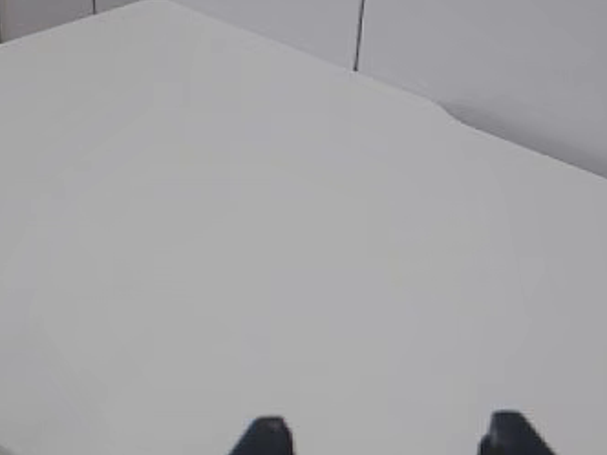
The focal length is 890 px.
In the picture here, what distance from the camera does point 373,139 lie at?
2.914 feet

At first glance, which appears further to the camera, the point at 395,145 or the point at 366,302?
the point at 395,145

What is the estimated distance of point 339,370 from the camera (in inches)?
24.02

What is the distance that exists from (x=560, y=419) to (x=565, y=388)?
0.032 metres

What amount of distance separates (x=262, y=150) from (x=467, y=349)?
1.022ft

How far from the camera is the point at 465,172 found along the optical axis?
33.51 inches

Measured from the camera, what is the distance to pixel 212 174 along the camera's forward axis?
0.811 meters

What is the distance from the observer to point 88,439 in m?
0.547

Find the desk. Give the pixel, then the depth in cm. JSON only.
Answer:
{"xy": [350, 214], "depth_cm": 77.2}

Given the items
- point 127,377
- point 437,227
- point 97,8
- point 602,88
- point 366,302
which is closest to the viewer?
point 127,377

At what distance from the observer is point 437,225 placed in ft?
2.521

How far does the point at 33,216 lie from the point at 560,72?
500mm

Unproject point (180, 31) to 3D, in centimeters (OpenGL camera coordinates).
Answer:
(-14.2, 22.7, -107.0)

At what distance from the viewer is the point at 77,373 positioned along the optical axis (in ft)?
1.941

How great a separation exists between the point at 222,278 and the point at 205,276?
12 millimetres

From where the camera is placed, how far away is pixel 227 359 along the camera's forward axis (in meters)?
0.612

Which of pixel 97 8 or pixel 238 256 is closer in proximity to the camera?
pixel 238 256

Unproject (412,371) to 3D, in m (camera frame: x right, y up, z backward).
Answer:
(0.075, -0.100, -0.613)
